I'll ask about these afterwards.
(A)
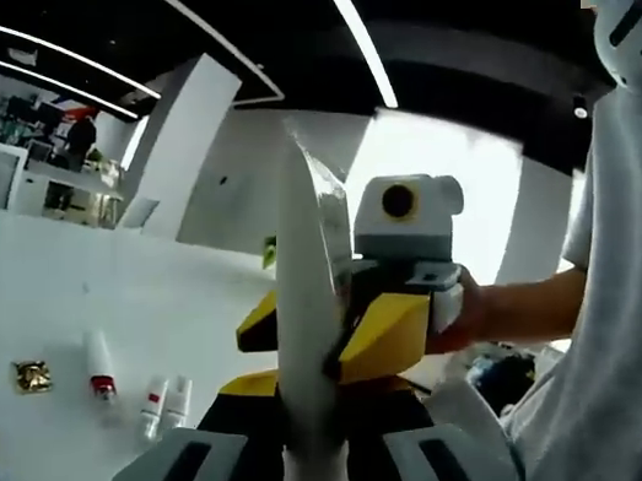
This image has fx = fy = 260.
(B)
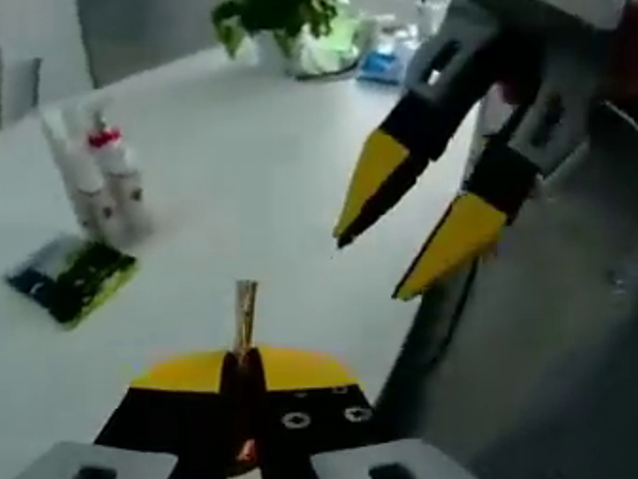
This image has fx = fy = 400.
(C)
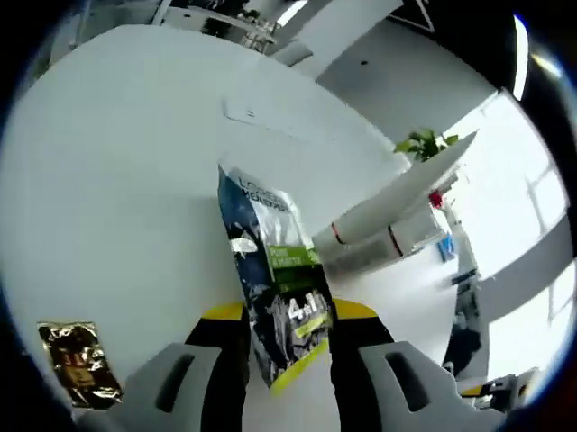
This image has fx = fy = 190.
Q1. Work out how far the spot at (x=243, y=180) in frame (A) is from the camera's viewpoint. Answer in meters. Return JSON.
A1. {"result_m": 3.26}

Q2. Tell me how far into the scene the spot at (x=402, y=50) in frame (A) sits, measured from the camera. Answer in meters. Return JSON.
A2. {"result_m": 1.90}

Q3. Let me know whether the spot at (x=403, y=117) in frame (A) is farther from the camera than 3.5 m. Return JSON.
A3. {"result": false}

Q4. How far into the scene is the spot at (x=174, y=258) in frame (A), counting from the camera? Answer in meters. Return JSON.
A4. {"result_m": 0.95}

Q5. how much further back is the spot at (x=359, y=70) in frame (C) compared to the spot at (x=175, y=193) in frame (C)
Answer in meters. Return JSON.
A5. {"result_m": 2.12}

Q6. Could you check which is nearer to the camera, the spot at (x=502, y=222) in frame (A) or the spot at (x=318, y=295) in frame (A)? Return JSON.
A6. {"result": "spot at (x=318, y=295) in frame (A)"}

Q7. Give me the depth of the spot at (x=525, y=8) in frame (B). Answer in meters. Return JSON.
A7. {"result_m": 0.13}

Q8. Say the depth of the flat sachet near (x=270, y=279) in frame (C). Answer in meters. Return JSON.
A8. {"result_m": 0.13}

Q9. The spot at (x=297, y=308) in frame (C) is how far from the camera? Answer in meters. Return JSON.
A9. {"result_m": 0.13}

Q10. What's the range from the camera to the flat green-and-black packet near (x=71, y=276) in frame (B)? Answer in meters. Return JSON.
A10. {"result_m": 0.39}

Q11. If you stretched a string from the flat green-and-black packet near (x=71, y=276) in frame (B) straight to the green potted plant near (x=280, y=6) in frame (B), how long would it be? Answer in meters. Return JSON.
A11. {"result_m": 0.95}

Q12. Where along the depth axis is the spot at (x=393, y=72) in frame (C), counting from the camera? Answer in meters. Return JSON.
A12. {"result_m": 1.88}

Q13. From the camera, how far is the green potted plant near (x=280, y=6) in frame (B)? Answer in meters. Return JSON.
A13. {"result_m": 1.00}

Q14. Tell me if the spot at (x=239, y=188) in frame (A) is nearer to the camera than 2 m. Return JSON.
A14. {"result": false}

